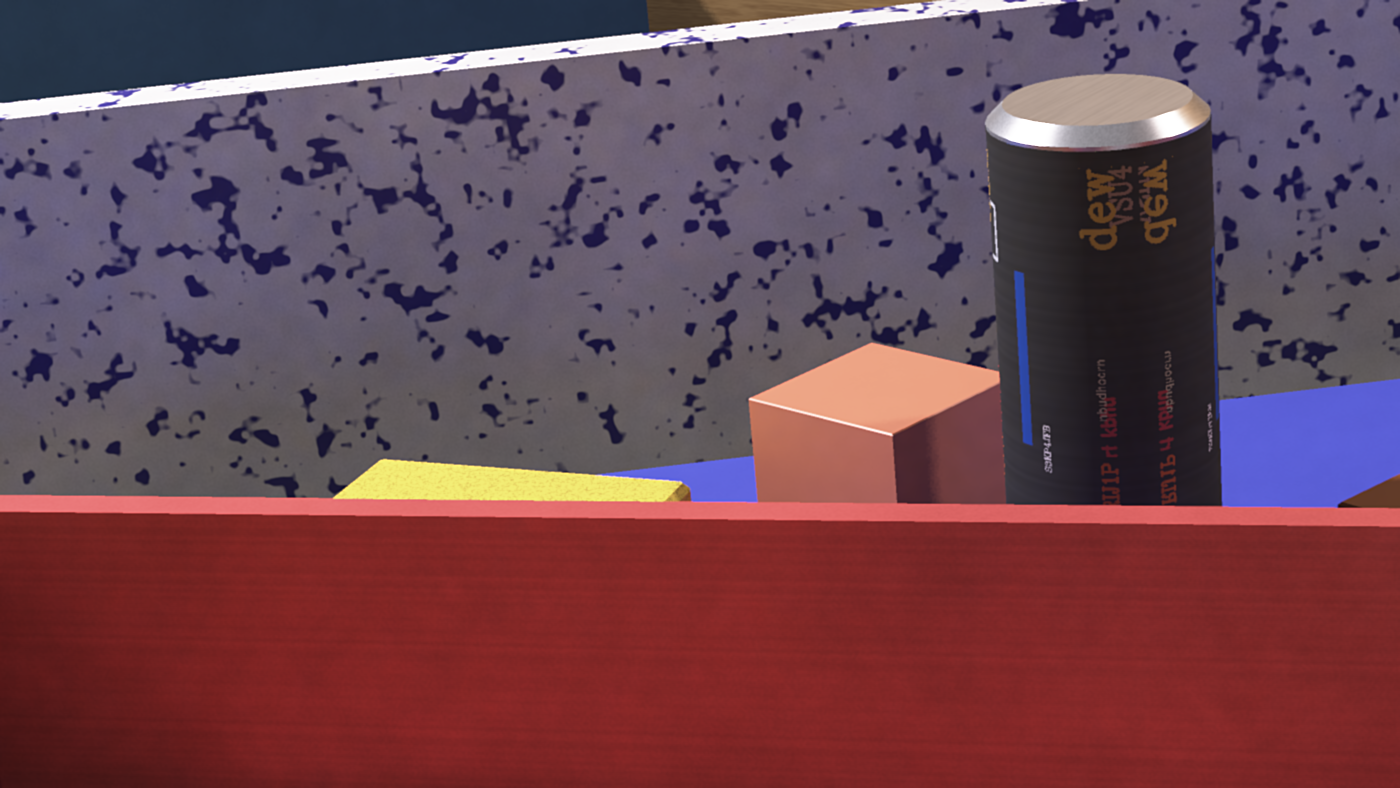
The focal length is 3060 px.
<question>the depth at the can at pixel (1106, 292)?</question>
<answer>71.2cm</answer>
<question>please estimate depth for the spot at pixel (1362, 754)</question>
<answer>64.2cm</answer>
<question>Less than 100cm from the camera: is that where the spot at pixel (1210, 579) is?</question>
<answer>Yes</answer>
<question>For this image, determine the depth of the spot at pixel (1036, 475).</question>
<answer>73.8cm</answer>
